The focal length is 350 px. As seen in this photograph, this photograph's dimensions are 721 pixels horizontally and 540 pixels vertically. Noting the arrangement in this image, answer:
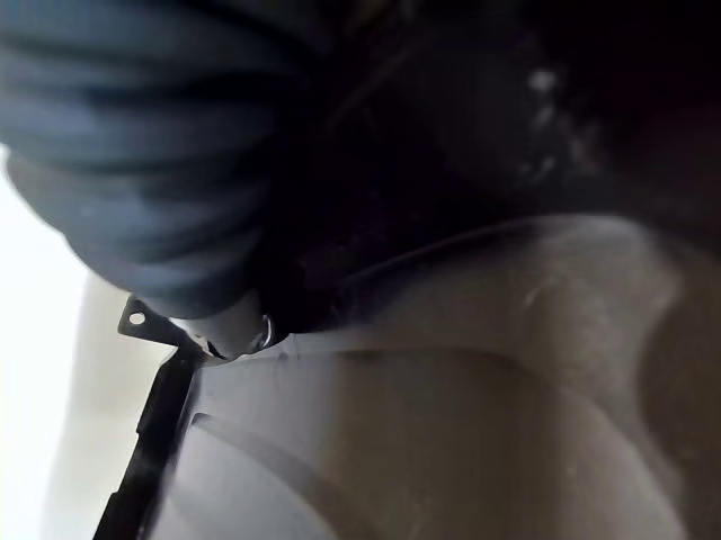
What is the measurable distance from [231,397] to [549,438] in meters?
0.125

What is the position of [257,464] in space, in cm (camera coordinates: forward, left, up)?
(13.5, 3.3, -6.7)

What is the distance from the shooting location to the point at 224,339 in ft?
0.378

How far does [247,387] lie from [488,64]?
141 mm

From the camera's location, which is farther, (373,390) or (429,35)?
(373,390)

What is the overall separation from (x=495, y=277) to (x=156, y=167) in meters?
0.085

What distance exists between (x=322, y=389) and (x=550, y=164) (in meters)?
0.097

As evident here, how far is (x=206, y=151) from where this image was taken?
6.6cm

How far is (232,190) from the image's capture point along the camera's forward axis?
0.249ft

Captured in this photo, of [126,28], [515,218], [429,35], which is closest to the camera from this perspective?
[126,28]

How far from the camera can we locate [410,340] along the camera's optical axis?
11.1 cm

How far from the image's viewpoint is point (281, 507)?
0.121 metres

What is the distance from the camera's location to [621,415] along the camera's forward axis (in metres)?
0.077

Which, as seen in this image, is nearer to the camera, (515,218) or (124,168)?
(124,168)

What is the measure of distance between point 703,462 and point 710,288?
0.034 meters

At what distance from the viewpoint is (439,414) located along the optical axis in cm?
10.0

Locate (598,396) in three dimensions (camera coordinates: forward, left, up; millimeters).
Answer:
(80, -57, -25)

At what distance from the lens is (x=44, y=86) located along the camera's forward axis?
0.054 meters

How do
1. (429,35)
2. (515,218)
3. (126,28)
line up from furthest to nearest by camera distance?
1. (515,218)
2. (429,35)
3. (126,28)

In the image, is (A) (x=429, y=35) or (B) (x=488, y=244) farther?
(B) (x=488, y=244)

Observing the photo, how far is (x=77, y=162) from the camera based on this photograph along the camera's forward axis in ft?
0.207

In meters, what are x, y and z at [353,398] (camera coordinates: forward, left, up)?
(0.120, -0.003, -0.038)
